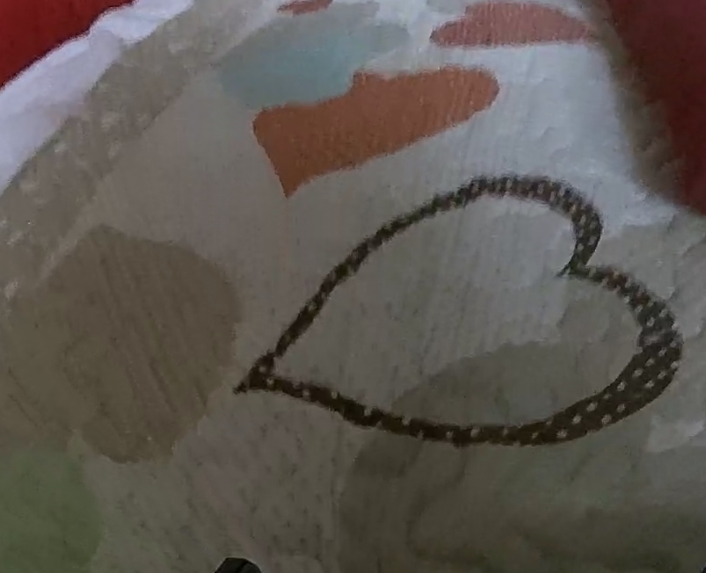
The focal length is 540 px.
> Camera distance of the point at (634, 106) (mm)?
About 214 millimetres.
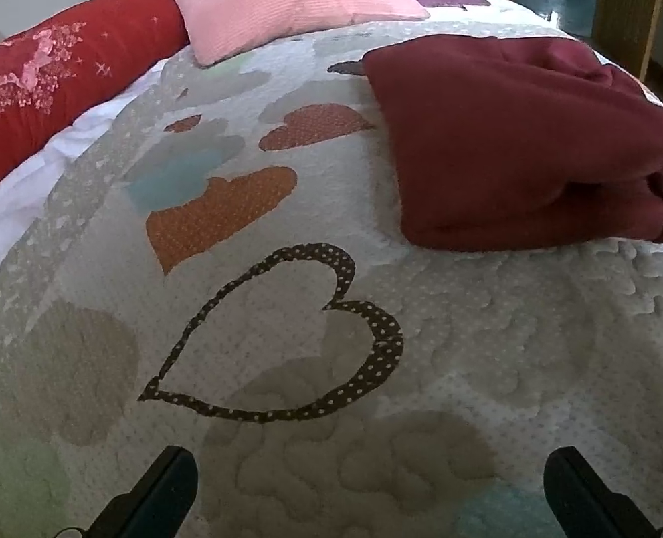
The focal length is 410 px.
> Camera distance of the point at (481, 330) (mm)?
About 180 millimetres.
